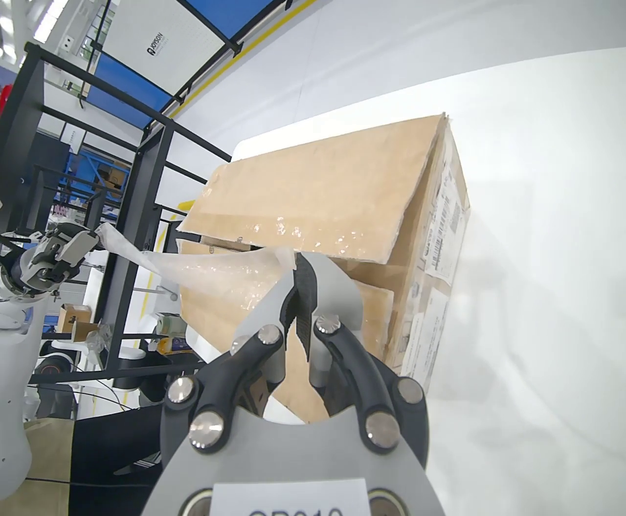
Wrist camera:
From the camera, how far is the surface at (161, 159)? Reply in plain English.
In this image, the depth of the surface at (161, 159) is roughly 67.7 centimetres.
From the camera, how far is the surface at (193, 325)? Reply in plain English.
In this image, the depth of the surface at (193, 325) is roughly 30.8 centimetres.
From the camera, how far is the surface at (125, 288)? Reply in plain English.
In this image, the depth of the surface at (125, 288) is roughly 64.2 centimetres.
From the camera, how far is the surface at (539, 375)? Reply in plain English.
In this image, the depth of the surface at (539, 375) is roughly 20.8 centimetres.
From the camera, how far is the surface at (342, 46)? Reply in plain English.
In this image, the depth of the surface at (342, 46) is roughly 135.9 centimetres.
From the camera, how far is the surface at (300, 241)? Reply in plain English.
In this image, the depth of the surface at (300, 241) is roughly 18.7 centimetres.
